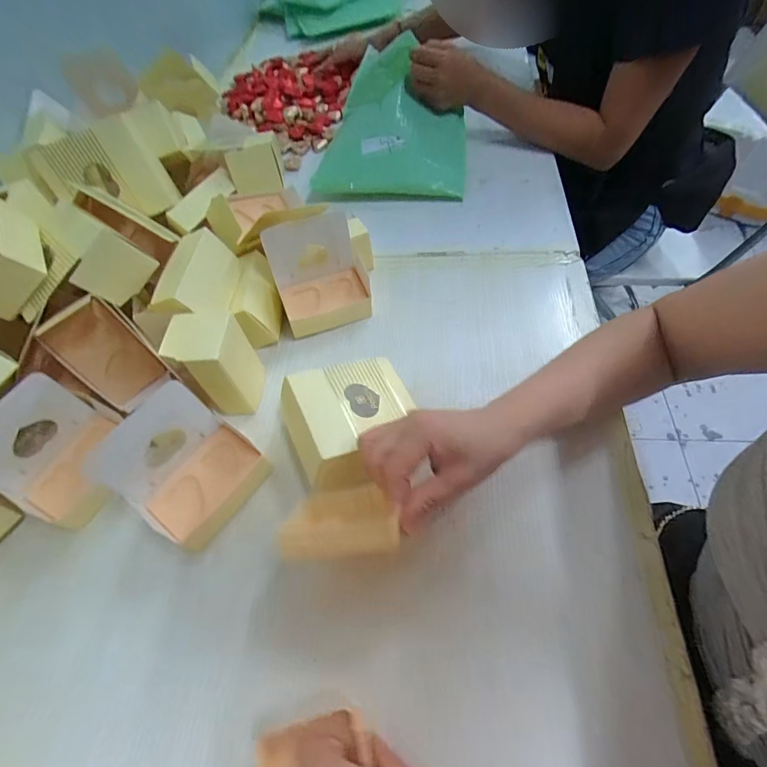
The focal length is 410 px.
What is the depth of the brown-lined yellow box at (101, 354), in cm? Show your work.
Opposite edges: (58, 312), (148, 391)
True size ~ 11.4 cm
Size in the image = sqrt((148 - 58)**2 + (391 - 312)**2) = 120 px
Distance from the camera = focal length * true size / size in the image = 410 * 11.4 / 120 = 39.0 cm
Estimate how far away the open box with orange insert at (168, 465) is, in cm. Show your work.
Opposite edges: (125, 417), (234, 514)
True size ~ 12.7 cm
Size in the image = sqrt((234 - 125)**2 + (514 - 417)**2) = 146 px
Distance from the camera = focal length * true size / size in the image = 410 * 12.7 / 146 = 35.7 cm
